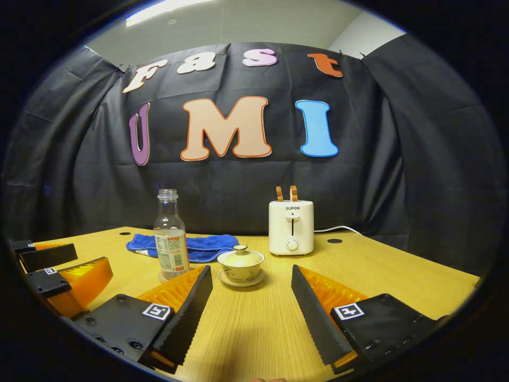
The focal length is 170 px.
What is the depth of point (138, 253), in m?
0.417
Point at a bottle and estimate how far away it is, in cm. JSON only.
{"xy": [168, 224], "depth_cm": 29.2}
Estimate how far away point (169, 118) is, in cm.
67.6
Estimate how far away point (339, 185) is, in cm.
66.3
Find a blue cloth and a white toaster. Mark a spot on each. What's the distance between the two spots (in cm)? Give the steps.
Blue cloth: pixel (204, 247), depth ~ 45.4 cm
White toaster: pixel (291, 214), depth ~ 45.0 cm
Difference across the image ~ 27.1 cm
Depth difference = 45.4 - 45.0 = 0.4 cm
Straight-line distance = sqrt(difference across the image**2 + depth difference**2) = sqrt(27.1**2 + 0.4**2) = 27.1 cm
